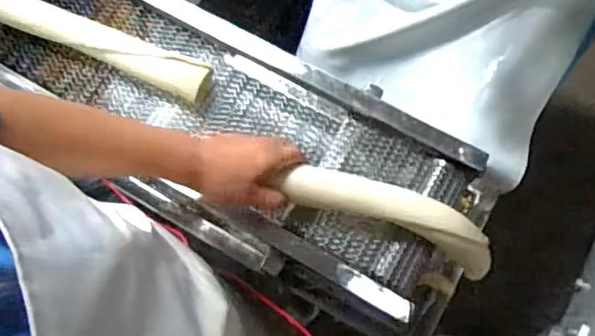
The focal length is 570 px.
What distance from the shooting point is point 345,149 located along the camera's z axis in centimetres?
71.9

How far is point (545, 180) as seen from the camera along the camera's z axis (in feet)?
4.672

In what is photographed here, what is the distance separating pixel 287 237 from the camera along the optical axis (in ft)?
2.195

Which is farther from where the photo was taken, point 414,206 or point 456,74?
point 456,74

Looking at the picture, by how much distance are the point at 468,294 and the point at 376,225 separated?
2.710ft

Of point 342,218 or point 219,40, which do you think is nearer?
point 342,218

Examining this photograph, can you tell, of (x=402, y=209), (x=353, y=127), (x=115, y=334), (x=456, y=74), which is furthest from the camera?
(x=456, y=74)

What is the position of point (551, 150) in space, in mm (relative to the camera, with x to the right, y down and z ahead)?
(653, -46, 1455)

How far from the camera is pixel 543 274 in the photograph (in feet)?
4.391

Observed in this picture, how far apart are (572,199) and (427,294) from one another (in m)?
0.759

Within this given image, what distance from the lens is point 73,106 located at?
52.5 cm

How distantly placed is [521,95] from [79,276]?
27.09 inches

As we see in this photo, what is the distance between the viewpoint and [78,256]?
30.0 cm

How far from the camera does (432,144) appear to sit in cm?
69.8

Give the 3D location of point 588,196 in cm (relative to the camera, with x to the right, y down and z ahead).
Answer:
(68.7, 6.7, 133.7)

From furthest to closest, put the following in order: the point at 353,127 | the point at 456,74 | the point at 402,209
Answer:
the point at 456,74, the point at 353,127, the point at 402,209

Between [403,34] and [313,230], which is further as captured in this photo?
[403,34]

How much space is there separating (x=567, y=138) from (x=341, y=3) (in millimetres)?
860

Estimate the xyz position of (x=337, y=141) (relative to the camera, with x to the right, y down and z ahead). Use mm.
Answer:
(51, -33, 719)

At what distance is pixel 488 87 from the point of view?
2.703 ft

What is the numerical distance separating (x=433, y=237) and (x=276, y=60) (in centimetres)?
29.6

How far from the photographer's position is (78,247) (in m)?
0.306

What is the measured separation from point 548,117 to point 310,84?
1.007 metres
